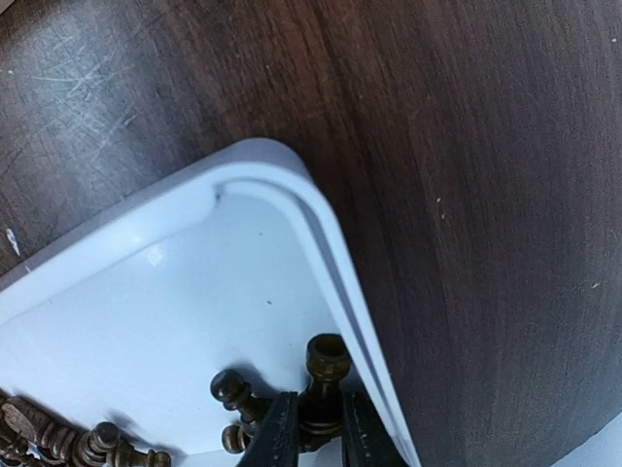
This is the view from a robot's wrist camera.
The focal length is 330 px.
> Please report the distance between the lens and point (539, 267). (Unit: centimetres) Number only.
10.3
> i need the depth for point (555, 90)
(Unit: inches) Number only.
3.1
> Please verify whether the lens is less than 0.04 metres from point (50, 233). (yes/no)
No
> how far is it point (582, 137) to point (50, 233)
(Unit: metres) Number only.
0.176
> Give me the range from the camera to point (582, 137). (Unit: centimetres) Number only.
8.6
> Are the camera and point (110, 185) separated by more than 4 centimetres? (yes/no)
Yes
